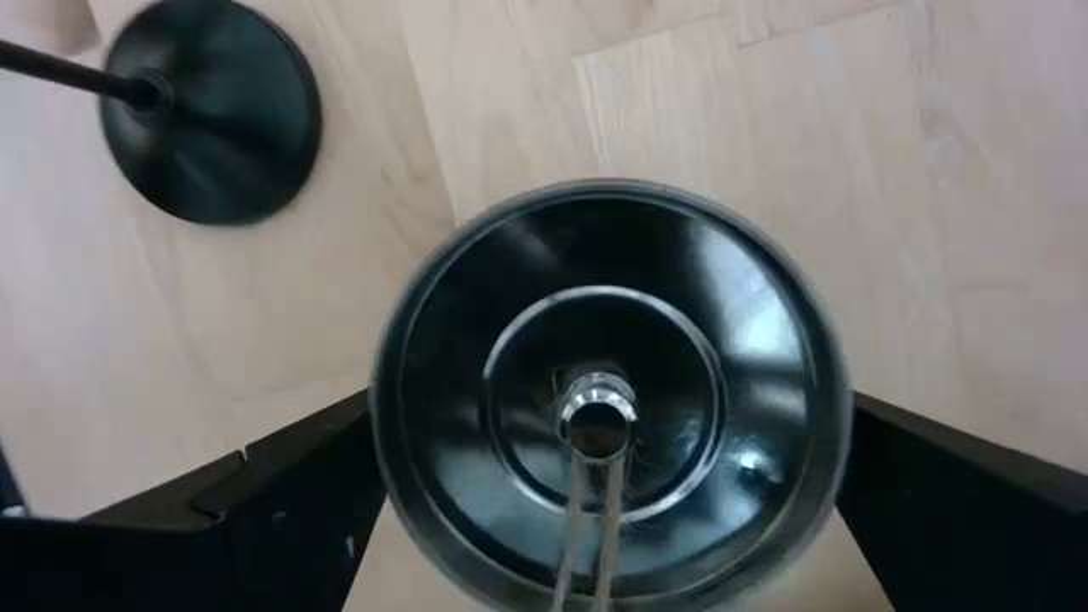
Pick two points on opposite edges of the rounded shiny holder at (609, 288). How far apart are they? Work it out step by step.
True size ≈ 7.4 cm
Opposite edges: (371, 395), (849, 395)
Apparent size = 849 − 371 = 478 px
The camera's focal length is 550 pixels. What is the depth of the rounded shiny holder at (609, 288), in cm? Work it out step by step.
Distance = focal length × true size ÷ apparent size = 550 × 7.4 ÷ 478 = 8.5 cm
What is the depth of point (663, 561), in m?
0.090
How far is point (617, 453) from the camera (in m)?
0.082
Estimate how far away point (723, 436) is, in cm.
8.7
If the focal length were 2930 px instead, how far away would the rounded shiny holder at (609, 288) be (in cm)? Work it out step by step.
Distance = focal length × true size ÷ apparent size = 2930 × 7.4 ÷ 478 = 45.4 cm
